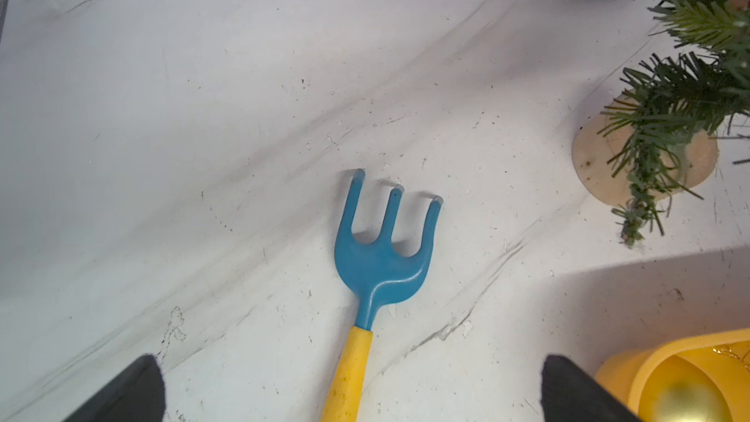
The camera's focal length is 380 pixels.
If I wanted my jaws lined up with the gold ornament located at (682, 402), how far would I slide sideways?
right 7.5 inches
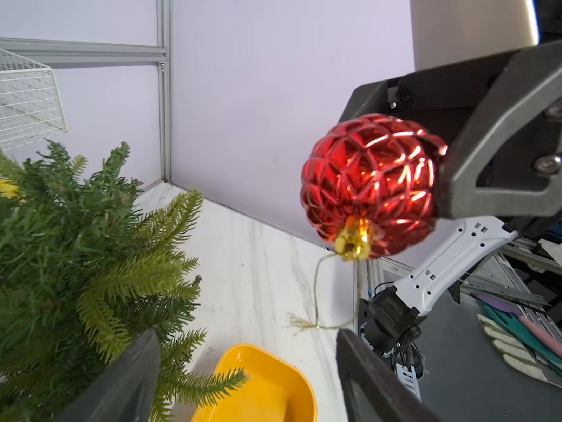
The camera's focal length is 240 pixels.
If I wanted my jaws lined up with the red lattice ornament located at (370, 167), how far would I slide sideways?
right 1.7 inches
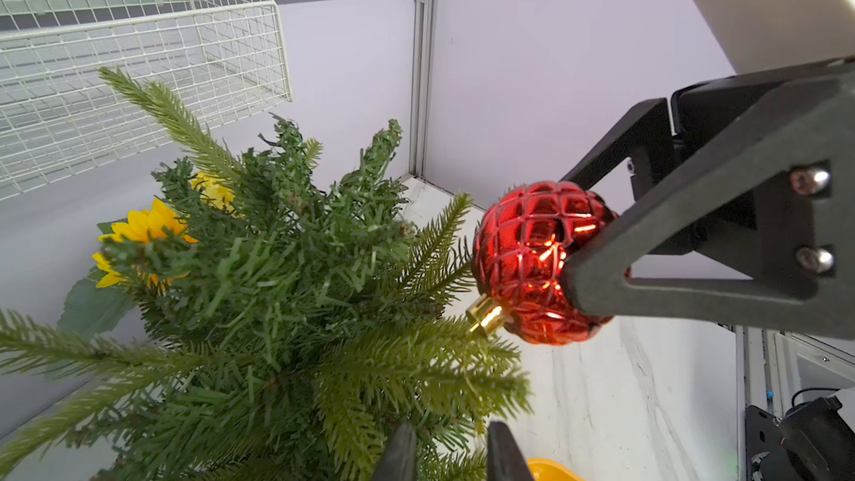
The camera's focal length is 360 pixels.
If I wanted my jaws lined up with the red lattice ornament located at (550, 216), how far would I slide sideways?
right 1.2 inches
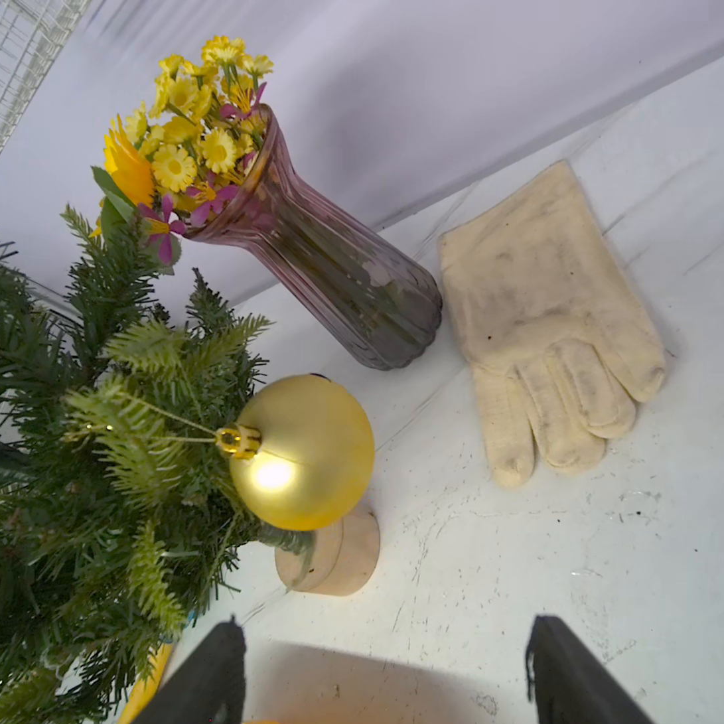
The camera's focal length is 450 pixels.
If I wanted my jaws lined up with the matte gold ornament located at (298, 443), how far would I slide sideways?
left 1.6 inches
